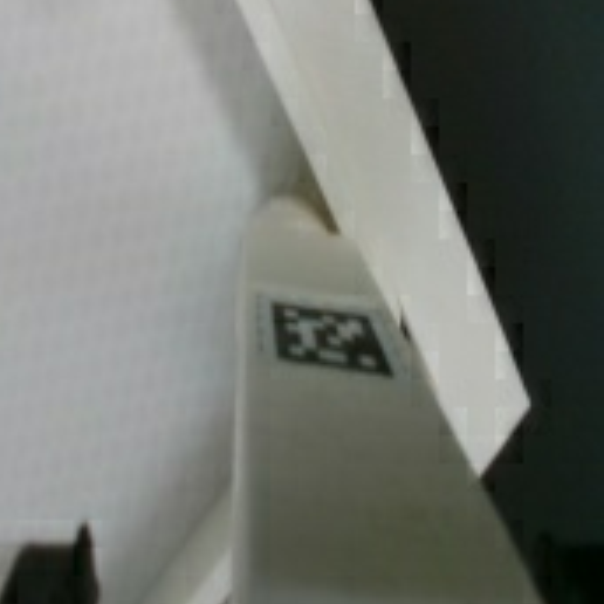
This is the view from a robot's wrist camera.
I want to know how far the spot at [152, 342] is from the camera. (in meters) Approximately 0.181 m.
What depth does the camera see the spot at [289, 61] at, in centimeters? I'd estimate 14.6 cm.
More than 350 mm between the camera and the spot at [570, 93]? no
